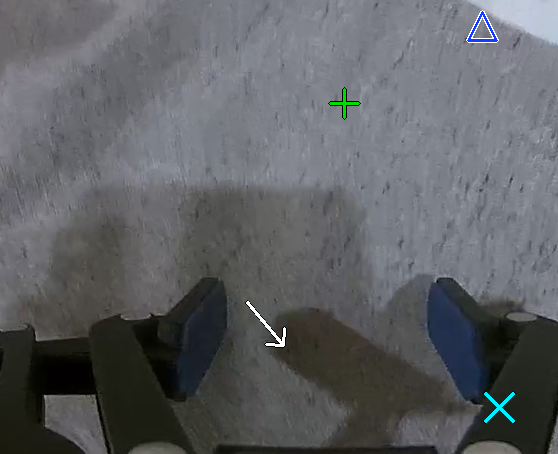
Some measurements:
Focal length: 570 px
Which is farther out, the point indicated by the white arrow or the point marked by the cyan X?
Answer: point indicated by the white arrow
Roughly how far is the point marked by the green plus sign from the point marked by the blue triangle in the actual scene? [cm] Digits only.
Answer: 6.1
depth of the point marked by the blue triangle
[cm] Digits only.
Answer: 19.0
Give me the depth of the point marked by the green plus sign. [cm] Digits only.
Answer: 19.4
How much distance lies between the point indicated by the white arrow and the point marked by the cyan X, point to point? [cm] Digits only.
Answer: 9.5
